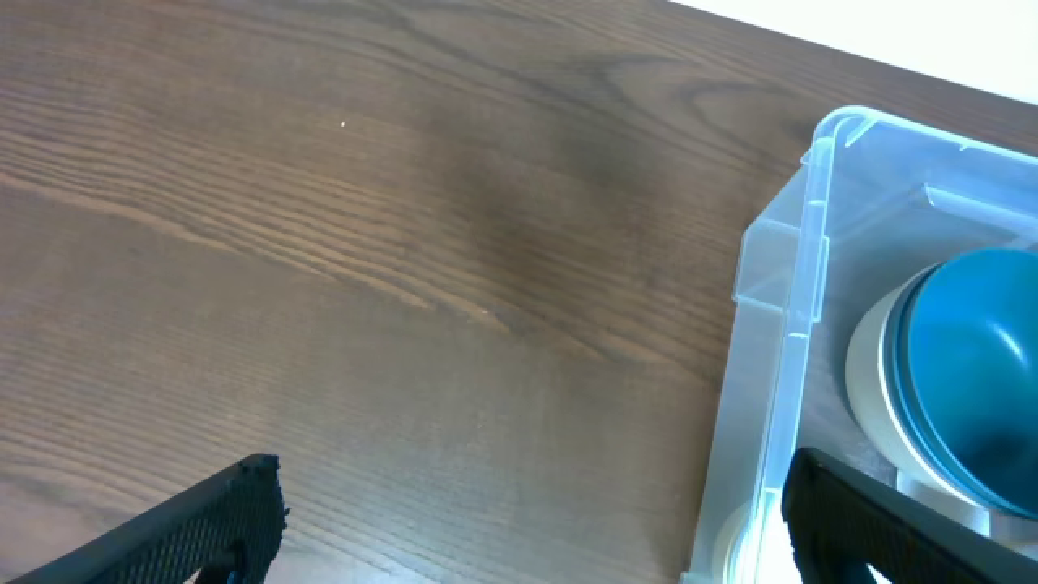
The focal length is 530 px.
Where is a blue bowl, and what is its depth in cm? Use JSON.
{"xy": [964, 362], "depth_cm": 38.0}
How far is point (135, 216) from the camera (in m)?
0.399
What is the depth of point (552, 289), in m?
0.410
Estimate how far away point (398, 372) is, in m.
0.383
